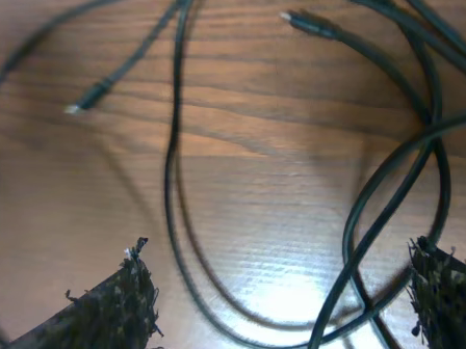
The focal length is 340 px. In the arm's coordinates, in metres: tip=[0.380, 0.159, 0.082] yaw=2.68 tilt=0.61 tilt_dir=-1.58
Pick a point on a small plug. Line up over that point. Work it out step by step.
Small plug: at (304, 21)
Spot straight below the gripper: (322, 244)
Offset right in the picture ≈ -0.009 m
Offset up in the picture ≈ 0.124 m
Picture right, in the arm's axes = (cos(yaw), sin(yaw)) = (cos(2.68), sin(2.68)) = (-0.895, 0.445)
Picture up, in the arm's axes = (-sin(yaw), cos(yaw)) = (-0.445, -0.895)
Move = offset right × picture right + offset up × picture up = -0.009 × (-0.895, 0.445) + 0.124 × (-0.445, -0.895) = (-0.047, -0.115) m
Goal = tip + move = (0.380, 0.159) + (-0.047, -0.115) = (0.333, 0.044) m
Distance to move = √((-0.047)² + (-0.115)²) = 0.124 m
Already lined up (within 0.02 m)? 0.124 ≥ 0.02, so no
